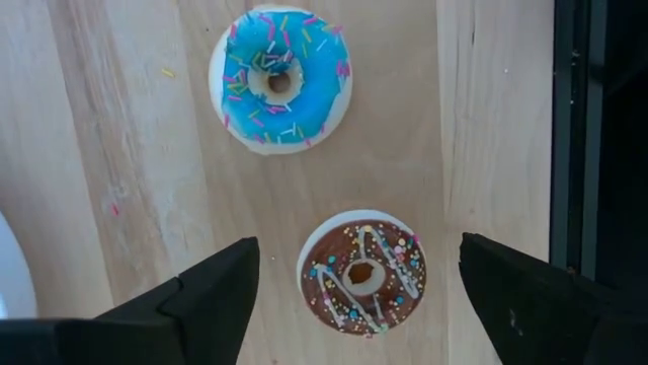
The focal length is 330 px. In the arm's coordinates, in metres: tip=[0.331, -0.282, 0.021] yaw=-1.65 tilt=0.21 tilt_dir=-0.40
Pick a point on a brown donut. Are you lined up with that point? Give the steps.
Brown donut: at (360, 290)
Spot straight below the gripper: (353, 236)
Gap right in the picture ≈ 0.003 m
Gap up in the picture ≈ -0.023 m
Picture right, in the arm's axes = (cos(yaw), sin(yaw)) = (cos(-1.65), sin(-1.65)) = (-0.079, -0.997)
Picture up, in the arm's axes = (-sin(yaw), cos(yaw)) = (0.997, -0.079)
Move = gap right · picture right + gap up · picture up = 0.003 · (-0.079, -0.997) + (-0.023) · (0.997, -0.079) = (-0.023, -0.001) m
Target = tip + move = (0.331, -0.282) + (-0.023, -0.001) = (0.308, -0.283) m
Length of the move = √((-0.023)² + (-0.001)²) = 0.023 m
Lined up (within 0.02 m)? 0.023 ≥ 0.02, so no
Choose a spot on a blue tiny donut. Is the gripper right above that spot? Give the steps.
Blue tiny donut: at (279, 66)
Spot straight below the gripper: (353, 236)
Gap right in the picture ≈ -0.025 m
Gap up in the picture ≈ 0.058 m
Picture right, in the arm's axes = (cos(yaw), sin(yaw)) = (cos(-1.65), sin(-1.65)) = (-0.079, -0.997)
Picture up, in the arm's axes = (-sin(yaw), cos(yaw)) = (0.997, -0.079)
Move = gap right · picture right + gap up · picture up = -0.025 · (-0.079, -0.997) + 0.058 · (0.997, -0.079) = (0.060, 0.020) m
Target = tip + move = (0.331, -0.282) + (0.060, 0.020) = (0.391, -0.262) m
Length of the move = √(0.060² + 0.020²) = 0.063 m
Lined up (within 0.02 m)? 0.063 ≥ 0.02, so no
